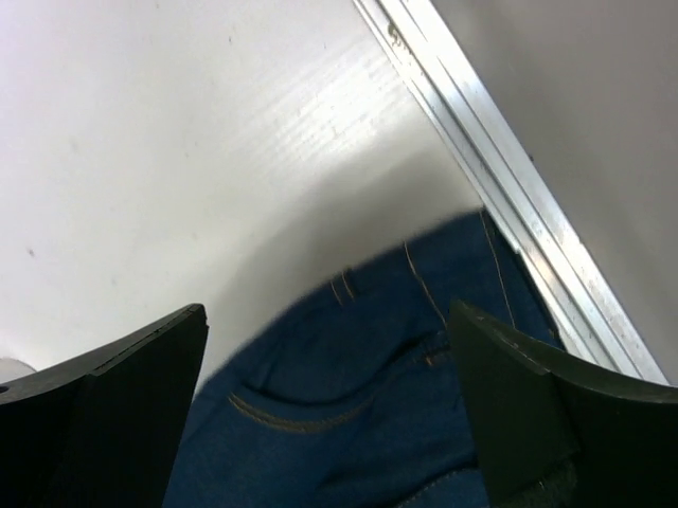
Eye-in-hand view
Work out how far the spot at pixel (620, 50) is from the camera's viewpoint. Answer in inches. Round it.

9

What's the z-distance of the spot at pixel (580, 328) from the camera? Answer in inches. Round it.

11

Need to know if the spot at pixel (272, 403) is further from the camera than the spot at pixel (285, 282). Return a boolean.

false

Need depth of the spot at pixel (487, 225) from the camera. Answer in inches. Round it.

10

i need the depth for the spot at pixel (412, 145)
Answer in inches. Round it.

10

What is the true 3D distance from the spot at pixel (620, 50) to the spot at pixel (272, 403)? Answer in inches. Round it.

11

How far away does the spot at pixel (654, 280) sit from the point where this was shot? Answer in inches. Round it.

10

How much distance lies between the spot at pixel (487, 225) and the spot at pixel (580, 328), point to point? Answer in inches. Round it.

4

